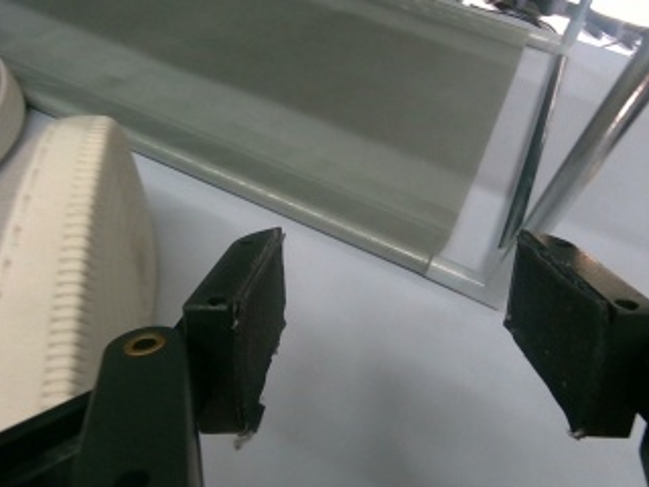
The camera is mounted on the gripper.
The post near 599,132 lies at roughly 11.8 cm from the camera.
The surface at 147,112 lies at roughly 24.8 cm from the camera.
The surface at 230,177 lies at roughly 22.0 cm from the camera.
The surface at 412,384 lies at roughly 16.4 cm from the camera.
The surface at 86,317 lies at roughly 10.6 cm from the camera.
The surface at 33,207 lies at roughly 11.2 cm from the camera.
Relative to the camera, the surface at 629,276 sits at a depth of 20.3 cm.
